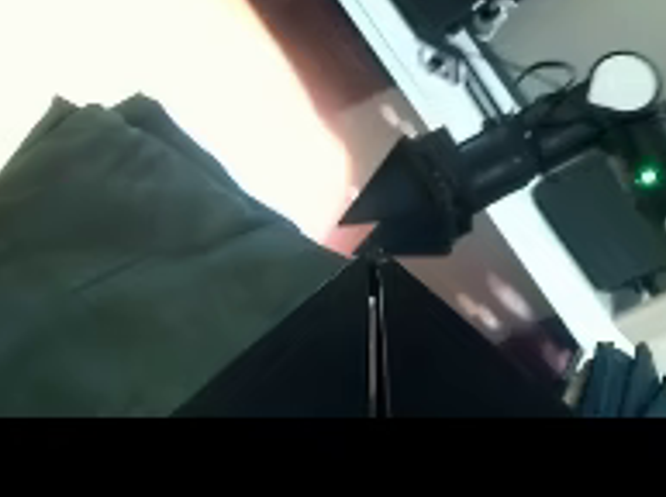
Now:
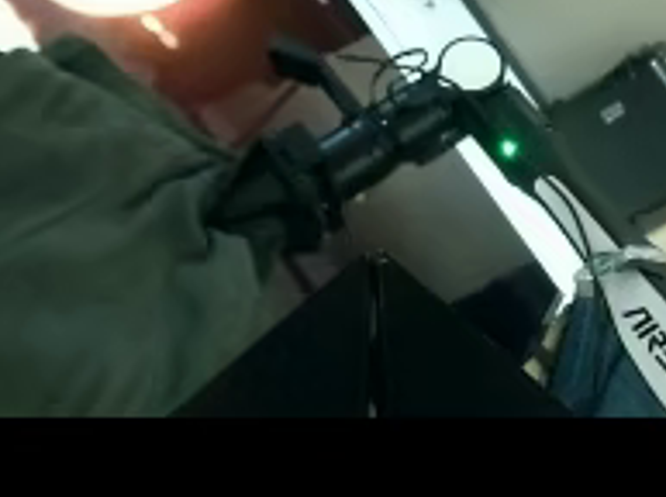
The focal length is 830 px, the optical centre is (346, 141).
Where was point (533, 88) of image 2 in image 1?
hidden
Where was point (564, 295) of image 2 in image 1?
[584, 351]
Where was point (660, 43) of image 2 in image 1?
out of view
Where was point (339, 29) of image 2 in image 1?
[366, 81]
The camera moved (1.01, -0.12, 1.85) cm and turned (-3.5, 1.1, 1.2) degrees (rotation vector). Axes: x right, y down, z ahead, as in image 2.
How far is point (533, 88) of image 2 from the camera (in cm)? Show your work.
Same point in image 1: hidden, so can't triangulate
Depth ≈ 240.6 cm
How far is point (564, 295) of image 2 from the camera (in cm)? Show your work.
Same point in image 1: (584, 351)
Lens distortion: small
Without the rotation = (584, 351) rotated by (3.5, -1.1, -1.2) degrees = (568, 292)
Shift in x = 568 - 564 = 4 px, too small to triangulate
Depth ≈ 96.6 cm
